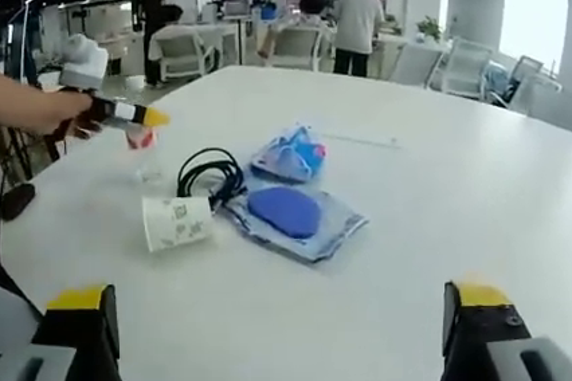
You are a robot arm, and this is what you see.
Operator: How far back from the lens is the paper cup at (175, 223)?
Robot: ~31.3 centimeters
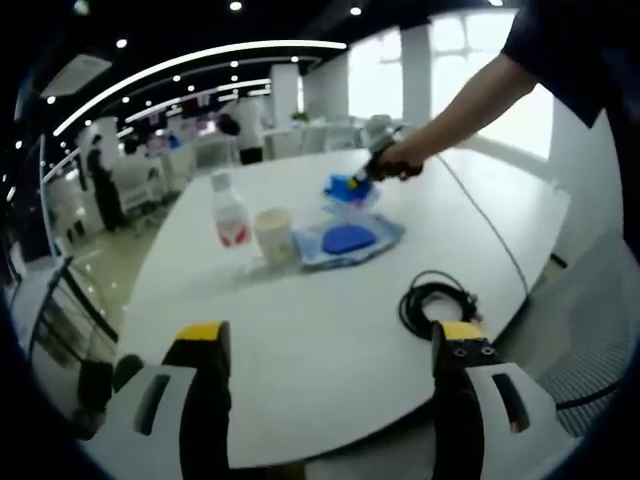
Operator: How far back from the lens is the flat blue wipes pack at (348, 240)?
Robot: ~40.3 centimeters
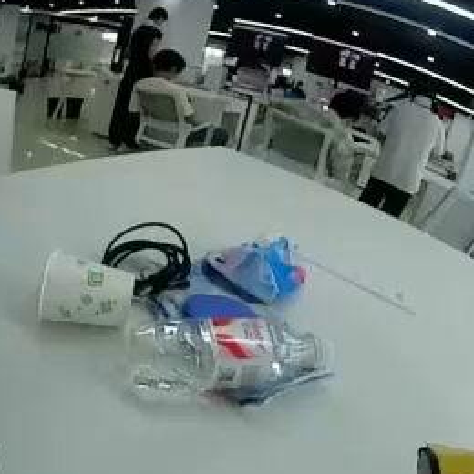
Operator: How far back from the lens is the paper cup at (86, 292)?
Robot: ~33.3 centimeters
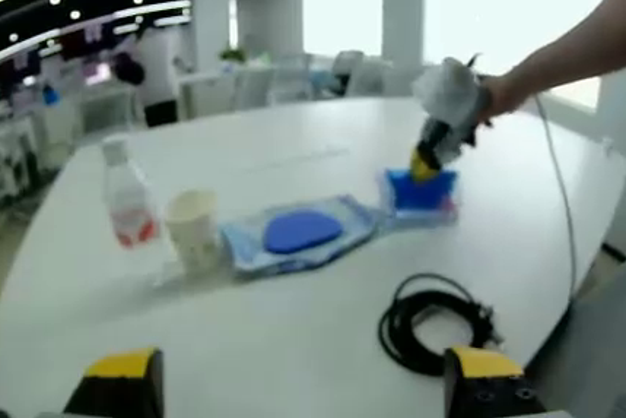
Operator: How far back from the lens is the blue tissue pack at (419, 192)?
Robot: ~44.5 centimeters
